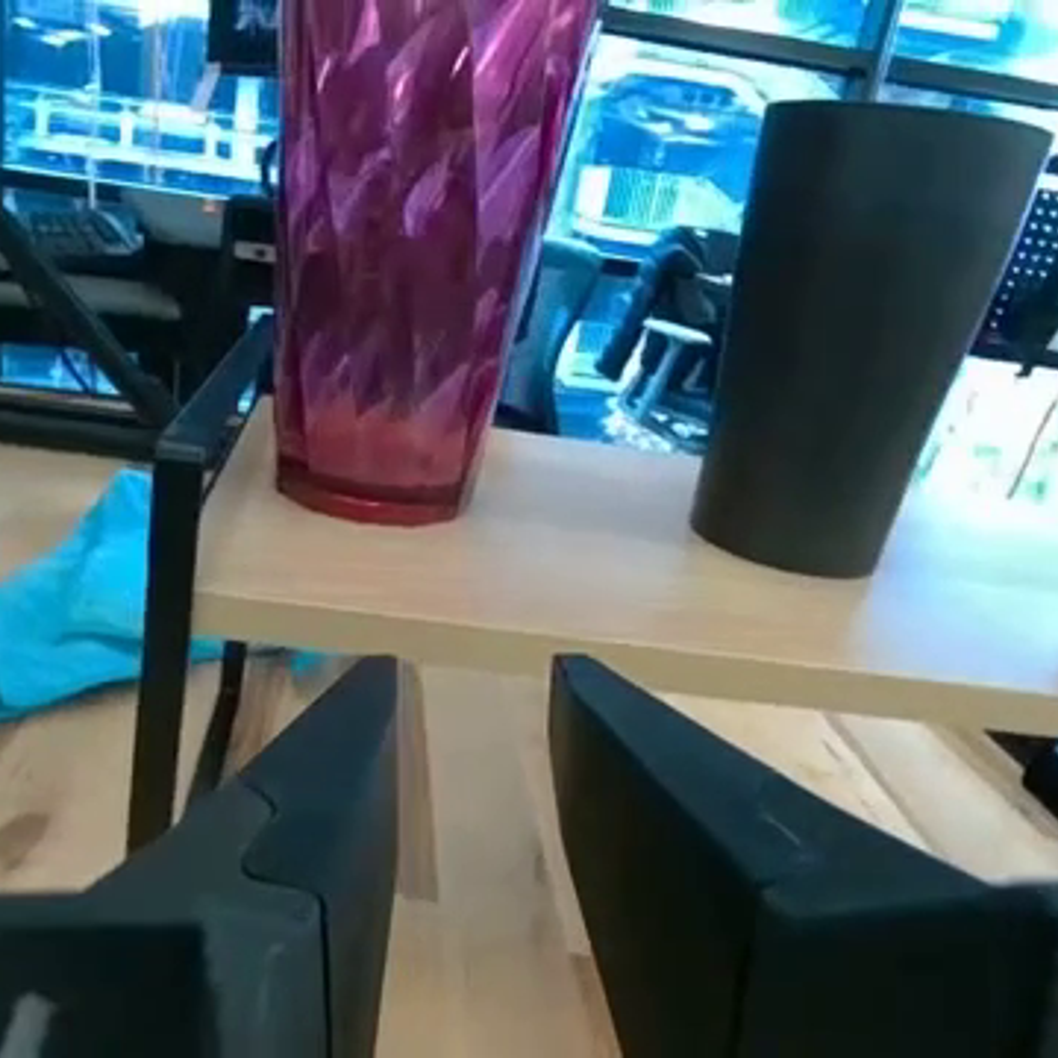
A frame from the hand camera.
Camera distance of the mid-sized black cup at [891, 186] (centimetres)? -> 24.0 centimetres
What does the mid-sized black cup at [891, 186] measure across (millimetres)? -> 63 millimetres
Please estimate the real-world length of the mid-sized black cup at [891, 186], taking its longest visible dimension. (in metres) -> 0.130 metres
